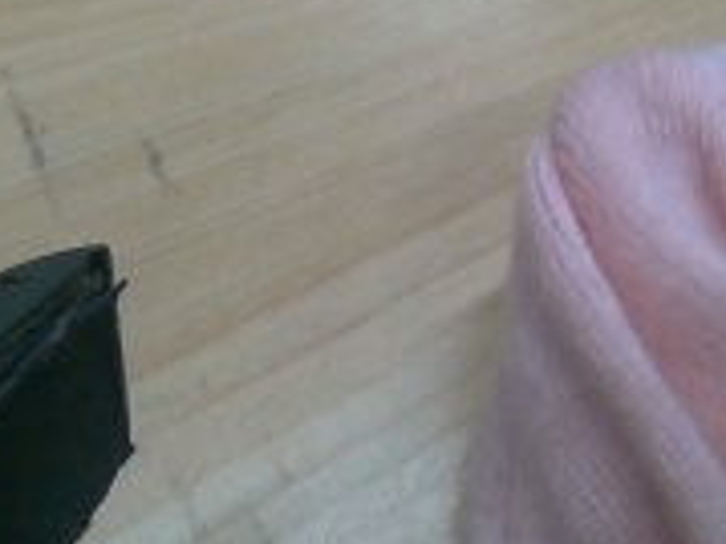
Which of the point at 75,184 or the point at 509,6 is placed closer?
the point at 75,184

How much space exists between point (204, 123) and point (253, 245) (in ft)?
0.106

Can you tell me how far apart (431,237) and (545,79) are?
0.163 ft

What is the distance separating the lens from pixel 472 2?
0.677 ft

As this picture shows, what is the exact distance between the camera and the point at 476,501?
0.492ft

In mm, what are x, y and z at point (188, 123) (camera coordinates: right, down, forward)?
(-37, -32, 189)

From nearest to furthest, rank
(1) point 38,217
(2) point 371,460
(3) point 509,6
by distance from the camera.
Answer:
(2) point 371,460
(1) point 38,217
(3) point 509,6

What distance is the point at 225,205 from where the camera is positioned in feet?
0.588

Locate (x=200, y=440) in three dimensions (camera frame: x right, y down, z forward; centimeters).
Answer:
(-2.8, 2.9, 15.7)

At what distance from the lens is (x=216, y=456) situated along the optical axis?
0.509 feet

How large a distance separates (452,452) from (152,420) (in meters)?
0.053

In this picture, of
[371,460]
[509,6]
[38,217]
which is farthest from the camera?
[509,6]

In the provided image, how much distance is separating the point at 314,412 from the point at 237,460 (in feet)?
0.051

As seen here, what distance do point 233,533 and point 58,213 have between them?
7.3 cm

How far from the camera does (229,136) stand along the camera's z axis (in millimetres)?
187

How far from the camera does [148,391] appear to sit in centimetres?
16.1

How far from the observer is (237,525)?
0.491ft

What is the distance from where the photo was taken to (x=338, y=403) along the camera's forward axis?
0.524 ft

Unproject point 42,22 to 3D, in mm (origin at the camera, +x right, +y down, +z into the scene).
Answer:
(-72, -57, 201)

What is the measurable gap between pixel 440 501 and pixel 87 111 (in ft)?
0.359

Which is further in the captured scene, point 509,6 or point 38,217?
point 509,6

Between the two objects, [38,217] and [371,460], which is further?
[38,217]

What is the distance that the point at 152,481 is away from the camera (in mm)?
153
